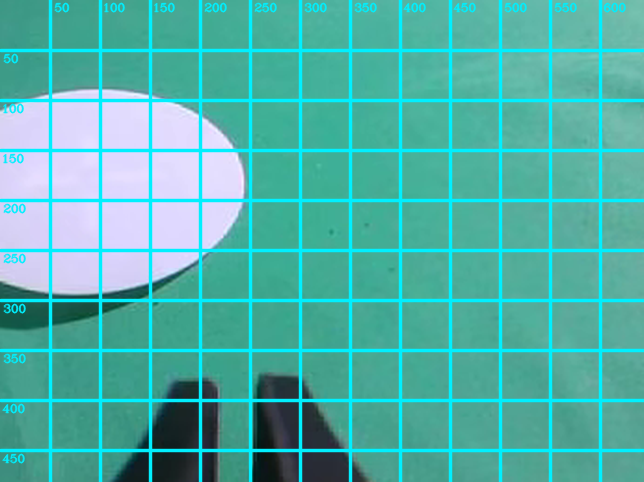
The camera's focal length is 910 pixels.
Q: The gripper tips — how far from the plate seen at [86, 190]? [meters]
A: 0.23 meters
